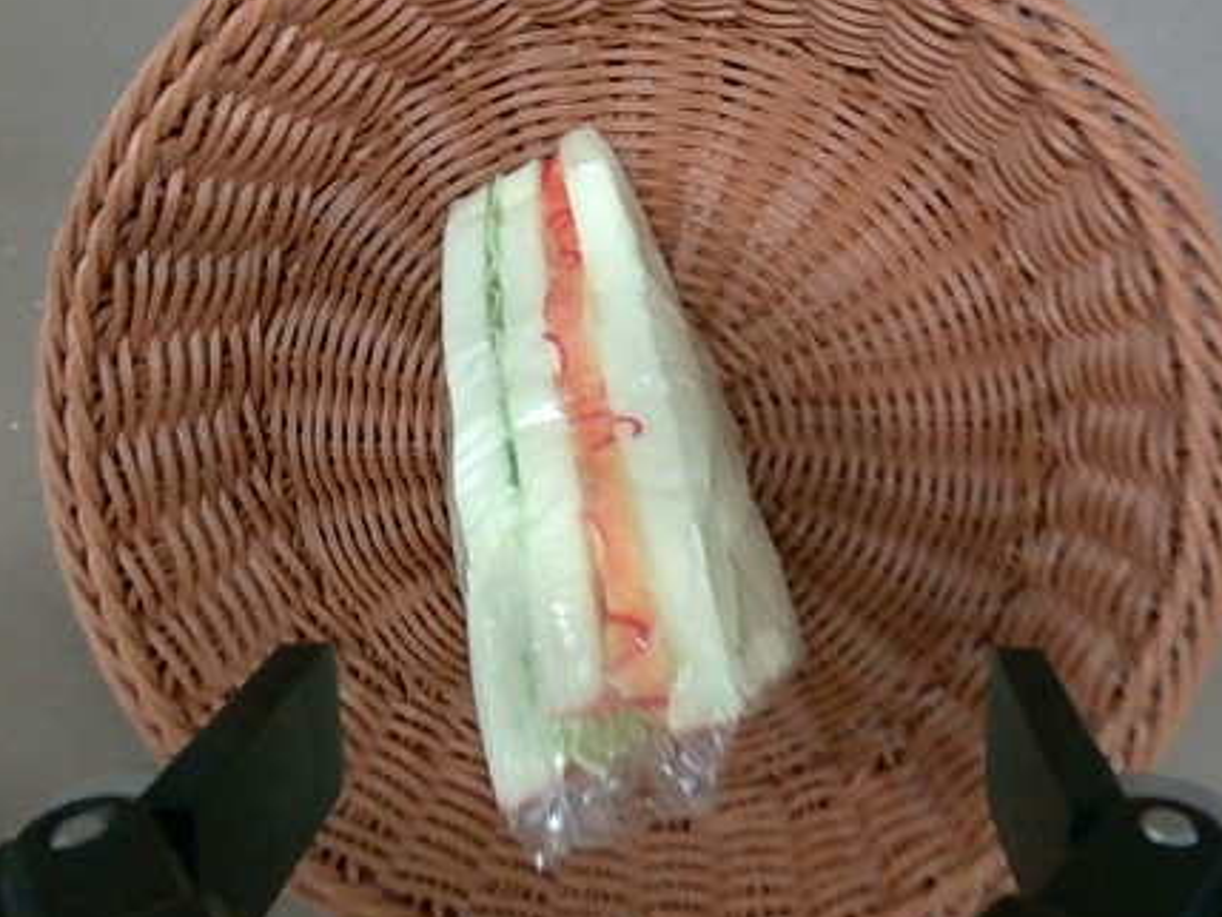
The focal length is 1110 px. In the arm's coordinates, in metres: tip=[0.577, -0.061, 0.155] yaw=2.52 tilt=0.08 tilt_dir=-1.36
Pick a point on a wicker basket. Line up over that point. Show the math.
Wicker basket: pixel (938, 237)
Spot straight below the gripper: (703, 560)
Gap right in the image ≈ 0.054 m
Gap up in the image ≈ 0.056 m
Image right, in the arm's axes = (cos(yaw), sin(yaw)) = (cos(2.52), sin(2.52)) = (-0.813, 0.582)
Image up, in the arm's axes = (-sin(yaw), cos(yaw)) = (-0.582, -0.813)
Move = gap right × image right + gap up × image up = 0.054 × (-0.813, 0.582) + 0.056 × (-0.582, -0.813) = (-0.076, -0.014) m
Goal = tip + move = (0.577, -0.061) + (-0.076, -0.014) = (0.501, -0.075) m
Length of the move = √((-0.076)² + (-0.014)²) = 0.077 m
Lined up before moving (within 0.02 m)? 0.077 ≥ 0.02, so no
